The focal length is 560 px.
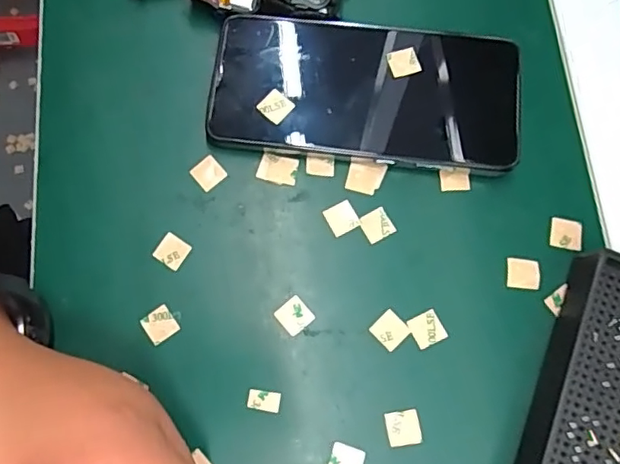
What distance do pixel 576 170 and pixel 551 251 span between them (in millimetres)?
49

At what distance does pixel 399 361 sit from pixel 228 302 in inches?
3.54

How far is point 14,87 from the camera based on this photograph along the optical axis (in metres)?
1.036

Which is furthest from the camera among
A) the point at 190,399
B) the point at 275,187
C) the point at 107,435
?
the point at 275,187

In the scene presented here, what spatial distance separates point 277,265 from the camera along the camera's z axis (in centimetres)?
29.0

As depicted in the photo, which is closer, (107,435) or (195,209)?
(107,435)

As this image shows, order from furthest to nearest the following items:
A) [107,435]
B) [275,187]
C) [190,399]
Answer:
[275,187]
[190,399]
[107,435]

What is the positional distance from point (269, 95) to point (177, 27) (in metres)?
0.080

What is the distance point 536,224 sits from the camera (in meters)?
0.306

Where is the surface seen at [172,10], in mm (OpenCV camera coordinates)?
(-84, -134, 326)

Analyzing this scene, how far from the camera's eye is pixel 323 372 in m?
0.280

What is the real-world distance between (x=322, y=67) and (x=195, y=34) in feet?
0.271

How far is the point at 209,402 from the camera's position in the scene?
0.273m

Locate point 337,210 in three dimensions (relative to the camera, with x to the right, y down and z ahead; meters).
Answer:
(0.013, -0.012, 0.298)

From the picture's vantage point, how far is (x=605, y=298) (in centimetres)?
28.5

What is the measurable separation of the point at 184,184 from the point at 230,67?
7.0 cm

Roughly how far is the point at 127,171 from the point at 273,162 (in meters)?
0.081

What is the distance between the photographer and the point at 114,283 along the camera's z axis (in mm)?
281

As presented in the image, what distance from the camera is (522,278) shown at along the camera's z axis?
300 millimetres

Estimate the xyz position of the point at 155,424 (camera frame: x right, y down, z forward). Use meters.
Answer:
(-0.061, 0.076, 0.216)

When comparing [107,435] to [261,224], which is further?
[261,224]

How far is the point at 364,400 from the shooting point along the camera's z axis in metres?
0.279
